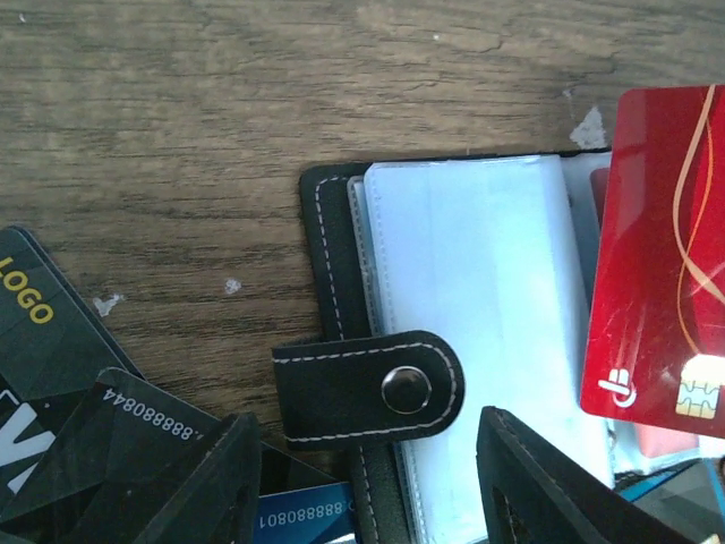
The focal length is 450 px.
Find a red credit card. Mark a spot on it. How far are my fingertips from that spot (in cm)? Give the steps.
Where the fingertips would meet: pixel (369, 437), depth ≈ 9.5 cm
Red credit card: pixel (658, 306), depth ≈ 11.0 cm
Ahead = object depth - fingertip depth = 11.0 - 9.5 = 1.5 cm
Right of the fingertips ≈ 7.3 cm
Down from the fingertips ≈ -2.7 cm
Straight-line distance = √(ahead² + right² + down²) = √(1.5² + 7.3² + (-2.7)²) = 7.9 cm
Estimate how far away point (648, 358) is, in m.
0.113
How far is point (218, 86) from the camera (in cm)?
10.8
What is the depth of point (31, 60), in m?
0.096
